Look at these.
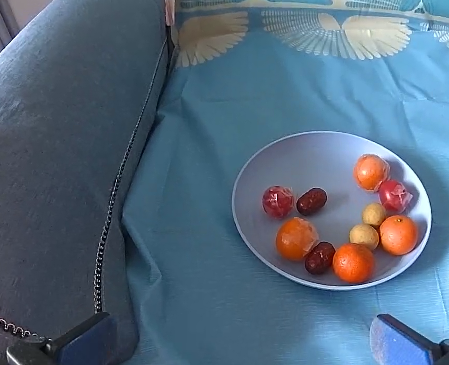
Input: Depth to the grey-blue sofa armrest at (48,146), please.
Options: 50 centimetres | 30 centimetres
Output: 30 centimetres
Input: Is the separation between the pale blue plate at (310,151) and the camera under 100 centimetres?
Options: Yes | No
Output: Yes
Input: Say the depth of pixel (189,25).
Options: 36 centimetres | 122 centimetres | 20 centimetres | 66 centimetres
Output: 66 centimetres
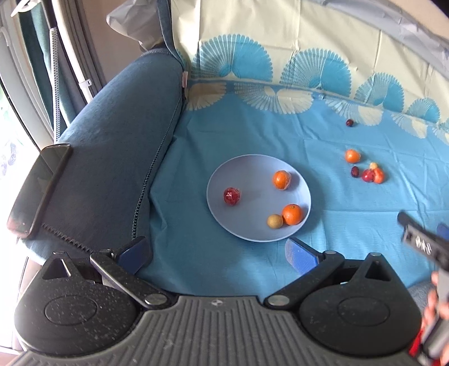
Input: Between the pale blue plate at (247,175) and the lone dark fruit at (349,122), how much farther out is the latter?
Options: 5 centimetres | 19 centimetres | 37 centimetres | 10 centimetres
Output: 10 centimetres
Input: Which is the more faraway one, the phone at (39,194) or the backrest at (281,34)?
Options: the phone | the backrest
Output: the backrest
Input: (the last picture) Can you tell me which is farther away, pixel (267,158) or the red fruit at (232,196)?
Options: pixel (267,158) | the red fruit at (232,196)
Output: pixel (267,158)
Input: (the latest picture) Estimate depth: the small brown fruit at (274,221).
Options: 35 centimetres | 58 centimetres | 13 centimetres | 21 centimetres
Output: 35 centimetres
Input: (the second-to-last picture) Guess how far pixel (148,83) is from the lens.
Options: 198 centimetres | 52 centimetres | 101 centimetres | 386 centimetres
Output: 52 centimetres
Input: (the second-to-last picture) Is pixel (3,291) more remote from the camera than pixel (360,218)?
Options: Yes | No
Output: No
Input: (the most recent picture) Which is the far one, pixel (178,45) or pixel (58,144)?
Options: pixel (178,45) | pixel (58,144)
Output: pixel (178,45)
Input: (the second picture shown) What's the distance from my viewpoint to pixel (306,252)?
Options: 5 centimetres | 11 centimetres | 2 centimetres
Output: 11 centimetres
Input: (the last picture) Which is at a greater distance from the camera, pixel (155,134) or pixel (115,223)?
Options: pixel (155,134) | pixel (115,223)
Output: pixel (155,134)
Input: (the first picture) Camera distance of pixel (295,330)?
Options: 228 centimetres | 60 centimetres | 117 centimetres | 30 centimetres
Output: 30 centimetres
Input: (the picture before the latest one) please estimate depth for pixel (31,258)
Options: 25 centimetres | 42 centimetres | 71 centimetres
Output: 25 centimetres
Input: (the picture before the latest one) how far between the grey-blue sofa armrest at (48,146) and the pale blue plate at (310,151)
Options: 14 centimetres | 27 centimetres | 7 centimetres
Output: 27 centimetres
